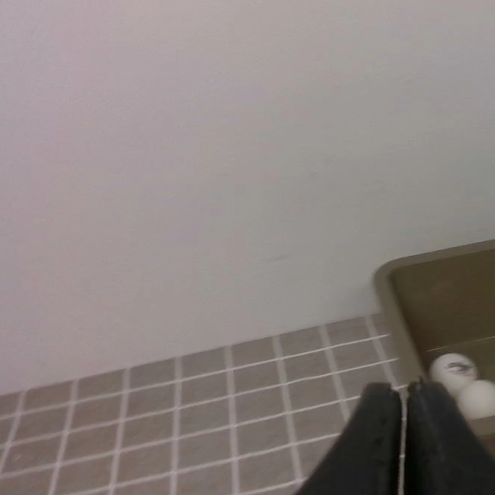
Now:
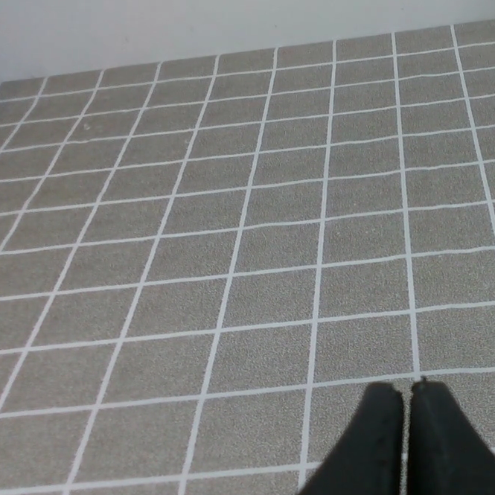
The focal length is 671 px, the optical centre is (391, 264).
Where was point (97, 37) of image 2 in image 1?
[18, 364]
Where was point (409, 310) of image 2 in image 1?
out of view
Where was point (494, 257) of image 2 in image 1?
out of view
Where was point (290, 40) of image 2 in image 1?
[190, 347]
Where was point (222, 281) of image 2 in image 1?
out of view
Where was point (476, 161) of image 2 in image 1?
hidden
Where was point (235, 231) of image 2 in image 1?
out of view
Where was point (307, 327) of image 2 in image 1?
out of view
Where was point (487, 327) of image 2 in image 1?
out of view
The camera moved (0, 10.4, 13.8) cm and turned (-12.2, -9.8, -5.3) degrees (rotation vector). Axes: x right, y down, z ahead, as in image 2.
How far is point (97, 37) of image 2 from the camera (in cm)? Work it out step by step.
Same point in image 1: (18, 364)
Lens distortion: small
Without the rotation = (18, 364) rotated by (12.2, 9.8, 5.3) degrees = (157, 191)
Parallax in y = 191 − 37 = 154 px
Pixels from centre = 191 − 264 = -73 px
Depth = (focal length × move down − pixels from centre × move ahead) ÷ parallax = (671 × 10.4 − (-73) × 13.8) ÷ 154 = (6978.4 − (-1007.4)) ÷ 154 = 7985.8 ÷ 154 = 51.9 cm
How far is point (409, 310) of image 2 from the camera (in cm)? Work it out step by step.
Same point in image 1: out of view, so can't triangulate
Depth ≈ 31.3 cm
